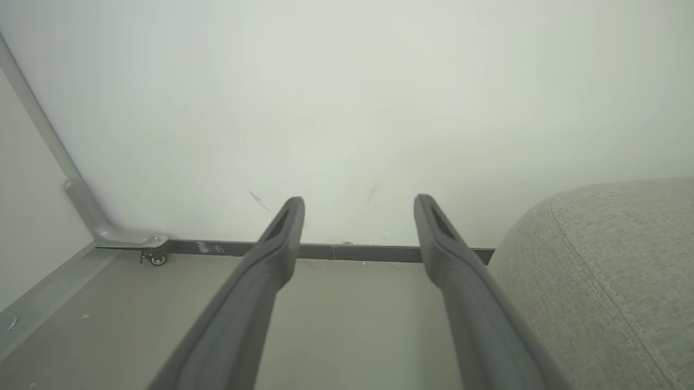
The z-distance from the camera to the spot at <551, 209> is 10.5 inches.
Between the spot at <298, 350> and the spot at <85, 158>, the more distant from the lens is the spot at <85, 158>.
Relative to the camera, the spot at <548, 333> sits at a depth of 8.0 inches.
The distance between the camera and the spot at <625, 91> comes out to 16.9 inches.
